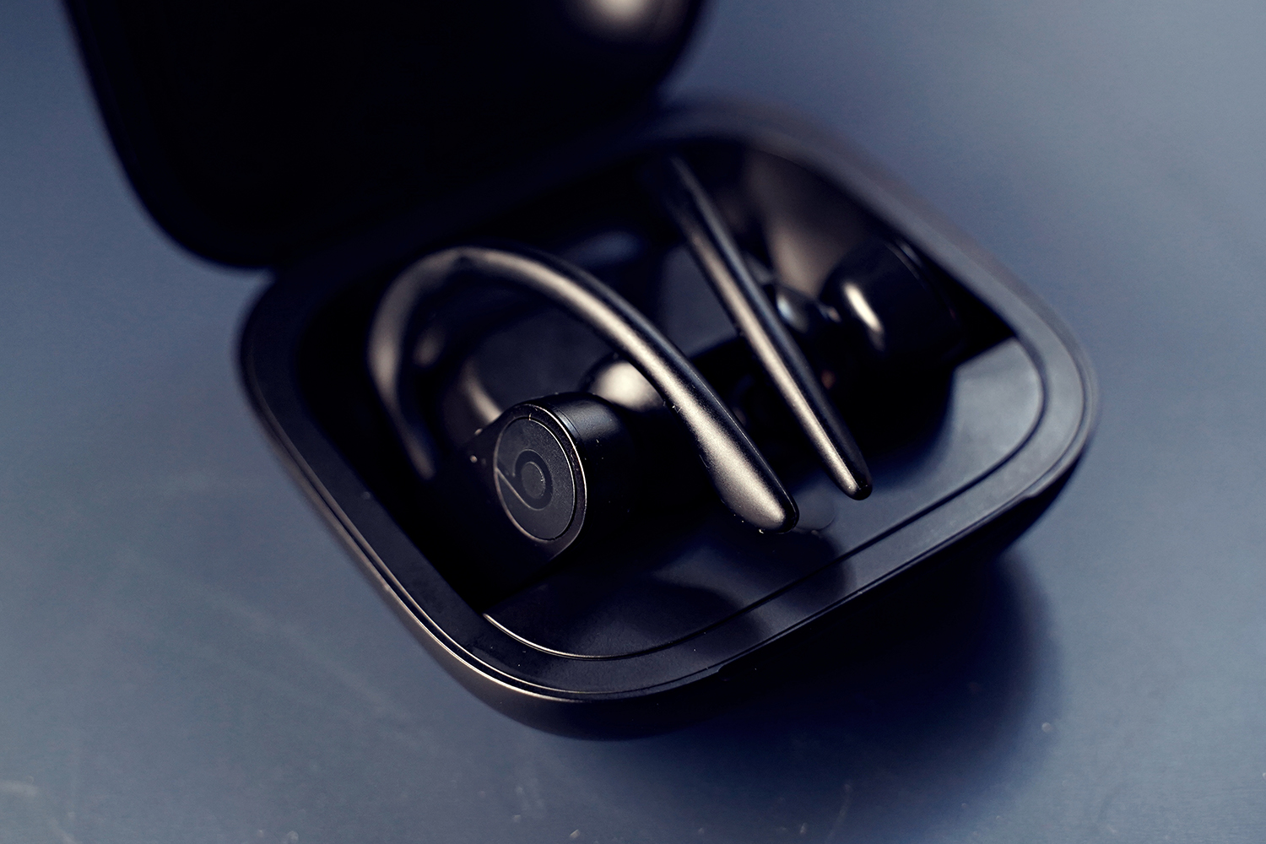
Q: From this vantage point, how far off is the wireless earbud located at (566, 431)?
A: About 17.0 cm
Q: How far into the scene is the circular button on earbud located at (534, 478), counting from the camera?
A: About 17.4 cm
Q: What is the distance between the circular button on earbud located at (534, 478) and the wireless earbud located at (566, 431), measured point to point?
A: About 0.7 cm
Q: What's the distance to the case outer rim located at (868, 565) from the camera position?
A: About 17.3 cm
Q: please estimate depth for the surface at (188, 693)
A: About 19.3 cm
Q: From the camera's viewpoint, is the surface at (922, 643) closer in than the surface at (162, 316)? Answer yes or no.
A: Yes
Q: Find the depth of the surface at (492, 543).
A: About 18.0 cm
